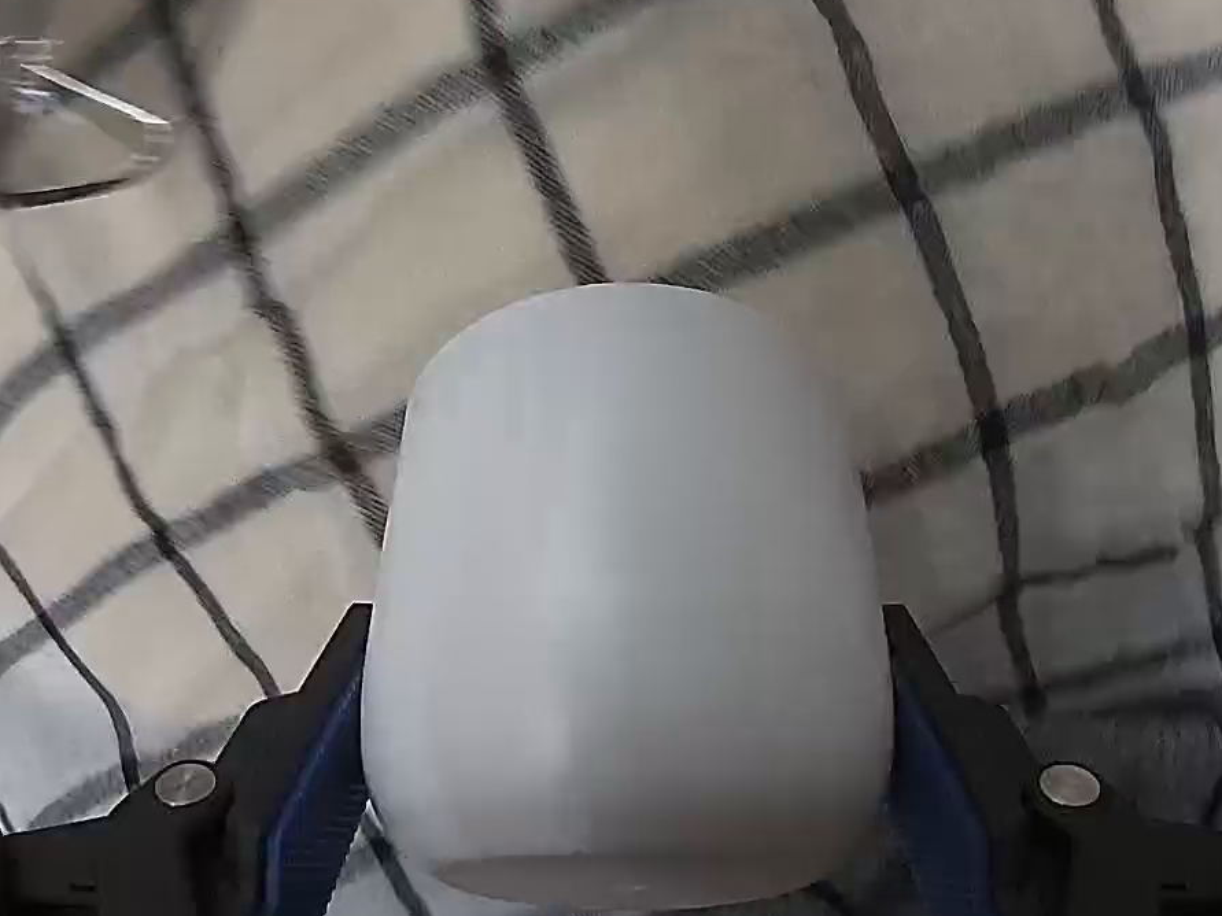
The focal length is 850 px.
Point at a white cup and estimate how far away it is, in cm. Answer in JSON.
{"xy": [627, 615], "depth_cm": 8.0}
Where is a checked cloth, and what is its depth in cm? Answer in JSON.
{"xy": [1047, 54], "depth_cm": 13.9}
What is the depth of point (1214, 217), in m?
0.14
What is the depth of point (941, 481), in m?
0.17
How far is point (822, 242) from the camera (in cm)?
15.4
